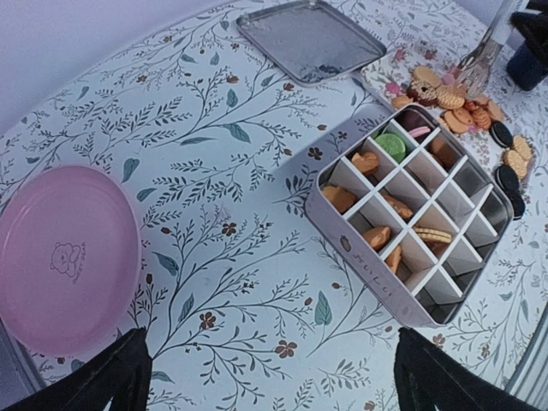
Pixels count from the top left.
**Question:** how far is the golden cookie at column 423, row 73 off the gripper line vertically in the hand cam
Answer in a sentence.
**Answer:** In the end effector frame, the vertical misalignment between the approach axis and the golden cookie at column 423, row 73 is 10.3 cm up.

**Question:** fingers to the metal tray at column 312, row 42 how far
Answer in a sentence.
**Answer:** The distance from the fingertips to the metal tray at column 312, row 42 is 43.1 cm.

**Question:** Where does the pink plate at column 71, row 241 sit, left or right, with respect to the gripper? Answer in a sentence.
**Answer:** To line up with the pink plate, the gripper must shift left.

**Question:** Estimate the distance from the camera to the pink plate. Answer in a sentence.
**Answer:** The estimated depth of the pink plate from the camera is 25.6 cm.

**Question:** Need the left-right offset of the divided box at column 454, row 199 wrt the fingertips. Answer in a sentence.
**Answer:** Measured sideways from the fingers, the position of the divided box is 19.4 cm right.

**Question:** So is the golden cookie at column 423, row 73 left of the fingers, or right of them? Answer in a sentence.
**Answer:** From the hand's current position, the golden cookie at column 423, row 73 is to the right.

